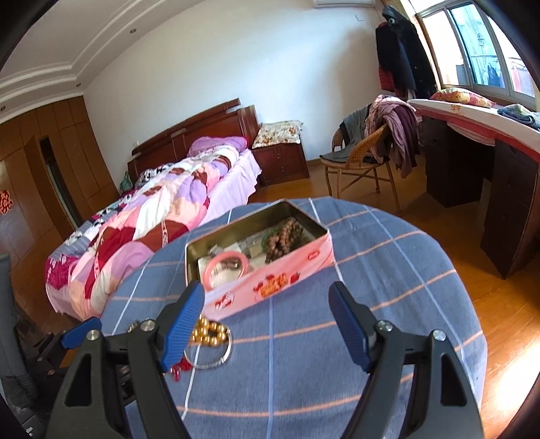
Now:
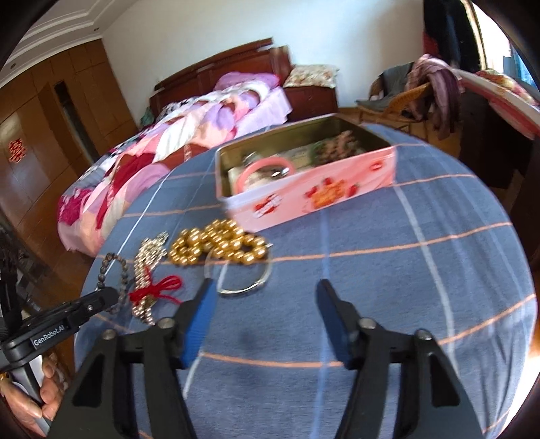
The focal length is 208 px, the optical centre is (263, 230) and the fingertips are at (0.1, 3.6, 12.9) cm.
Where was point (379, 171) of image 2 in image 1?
[316, 258]
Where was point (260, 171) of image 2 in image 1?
[223, 262]
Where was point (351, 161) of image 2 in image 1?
[289, 257]
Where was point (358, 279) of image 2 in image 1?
[296, 352]
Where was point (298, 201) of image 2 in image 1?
[249, 294]
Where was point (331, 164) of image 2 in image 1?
[272, 263]
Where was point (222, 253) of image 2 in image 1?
[195, 338]
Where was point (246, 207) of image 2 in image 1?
[208, 304]
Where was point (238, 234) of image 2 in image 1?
[205, 324]
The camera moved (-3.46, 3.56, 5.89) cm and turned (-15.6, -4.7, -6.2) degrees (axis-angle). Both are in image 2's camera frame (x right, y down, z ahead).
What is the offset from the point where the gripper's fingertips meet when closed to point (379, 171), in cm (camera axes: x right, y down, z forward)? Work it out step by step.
In image 1: (316, 258)
Lens distortion: too large to triangulate
Depth ≈ 18.6 cm
Right of the camera ≈ 12.2 cm
Down from the camera ≈ -6.2 cm
From the fingertips = (right, down, depth) - fingertips = (12.2, -6.2, 18.6) - (0.1, 3.6, 12.9) = (12.1, -9.8, 5.7) cm
Between the fingers? no
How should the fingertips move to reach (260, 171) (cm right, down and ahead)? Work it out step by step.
In image 1: (223, 262)
Lens distortion: too large to triangulate
Depth ≈ 28.0 cm
Right of the camera ≈ -0.4 cm
Down from the camera ≈ -8.3 cm
From the fingertips = (right, down, depth) - fingertips = (-0.4, -8.3, 28.0) - (0.1, 3.6, 12.9) = (-0.5, -11.9, 15.1) cm
Between the fingers? no
